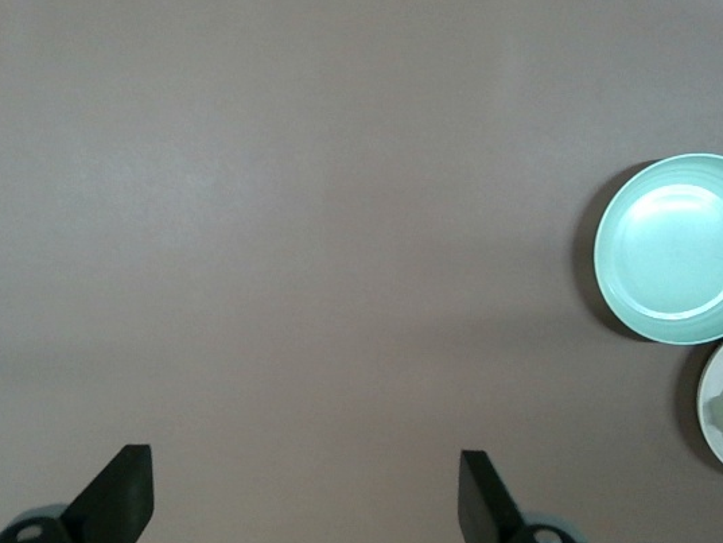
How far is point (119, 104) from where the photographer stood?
21.42 inches

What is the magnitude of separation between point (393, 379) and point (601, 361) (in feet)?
0.760

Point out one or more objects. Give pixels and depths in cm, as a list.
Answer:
- mint-green plate (683, 249): 57.0 cm
- beige plate (719, 421): 58.9 cm

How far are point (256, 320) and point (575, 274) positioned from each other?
353mm

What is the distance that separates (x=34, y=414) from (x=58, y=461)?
6.2 cm

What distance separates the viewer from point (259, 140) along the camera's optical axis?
55.2cm

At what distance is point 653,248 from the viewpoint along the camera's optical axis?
1.866 feet

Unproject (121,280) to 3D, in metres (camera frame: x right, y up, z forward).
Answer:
(-0.265, -0.010, 0.565)

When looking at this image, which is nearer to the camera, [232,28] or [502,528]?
[502,528]

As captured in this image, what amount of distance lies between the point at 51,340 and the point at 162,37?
35.4cm

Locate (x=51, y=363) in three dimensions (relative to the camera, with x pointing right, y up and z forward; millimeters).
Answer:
(-351, -104, 572)

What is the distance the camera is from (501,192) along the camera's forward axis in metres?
0.565

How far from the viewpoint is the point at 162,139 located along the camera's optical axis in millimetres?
549

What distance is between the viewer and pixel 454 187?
1.847 ft

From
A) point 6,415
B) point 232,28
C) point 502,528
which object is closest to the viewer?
point 502,528

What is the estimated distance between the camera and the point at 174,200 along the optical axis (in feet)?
1.826

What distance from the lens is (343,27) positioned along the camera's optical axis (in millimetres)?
542

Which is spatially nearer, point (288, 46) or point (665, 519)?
point (288, 46)
